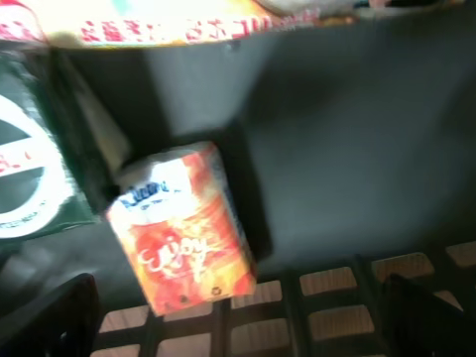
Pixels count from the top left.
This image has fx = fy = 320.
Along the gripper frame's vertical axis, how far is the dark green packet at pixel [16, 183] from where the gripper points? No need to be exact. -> up by 0.02m
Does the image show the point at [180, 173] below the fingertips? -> no
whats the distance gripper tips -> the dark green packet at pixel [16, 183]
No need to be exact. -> 0.08m
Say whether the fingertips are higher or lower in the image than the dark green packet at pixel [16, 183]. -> lower
